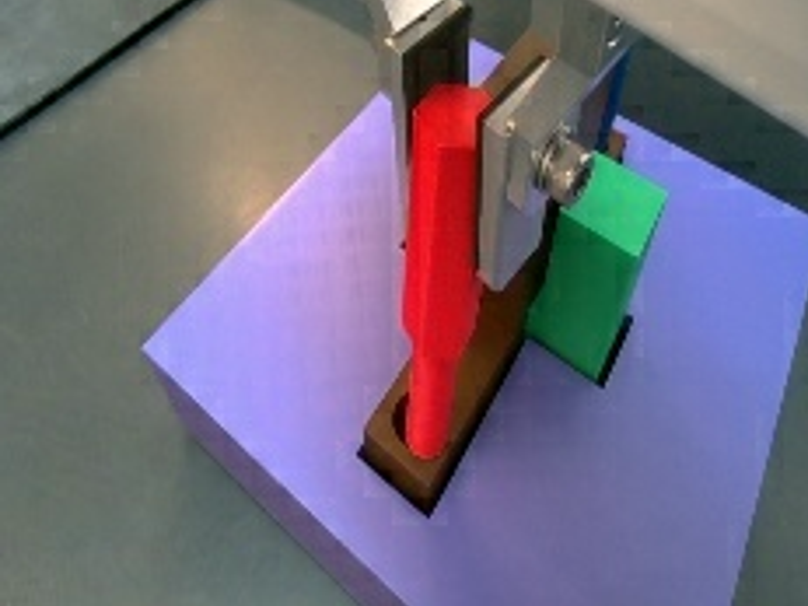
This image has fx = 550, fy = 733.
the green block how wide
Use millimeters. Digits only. 29
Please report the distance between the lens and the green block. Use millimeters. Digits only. 188
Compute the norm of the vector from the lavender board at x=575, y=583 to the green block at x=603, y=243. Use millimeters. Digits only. 88
